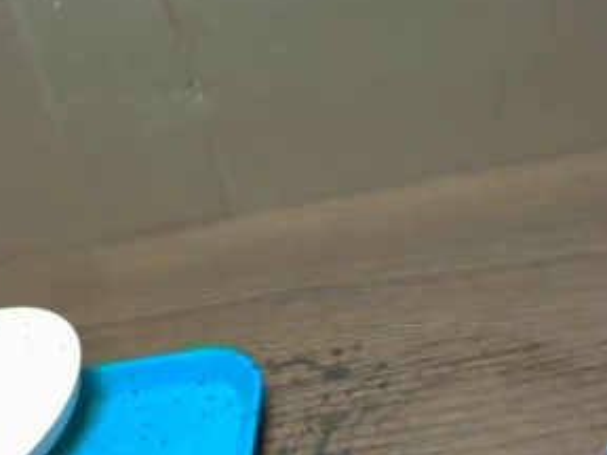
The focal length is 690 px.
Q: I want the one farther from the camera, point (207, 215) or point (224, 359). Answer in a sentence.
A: The farther one is point (207, 215).
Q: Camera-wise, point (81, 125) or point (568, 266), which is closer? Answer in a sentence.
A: Point (568, 266) is in front.
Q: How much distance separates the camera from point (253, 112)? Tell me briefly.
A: About 593 millimetres.
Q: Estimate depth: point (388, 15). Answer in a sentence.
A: The camera is 545 millimetres from point (388, 15).
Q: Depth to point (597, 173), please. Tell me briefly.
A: Looks like 542 millimetres.
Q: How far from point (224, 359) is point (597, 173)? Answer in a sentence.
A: It's about 326 millimetres.
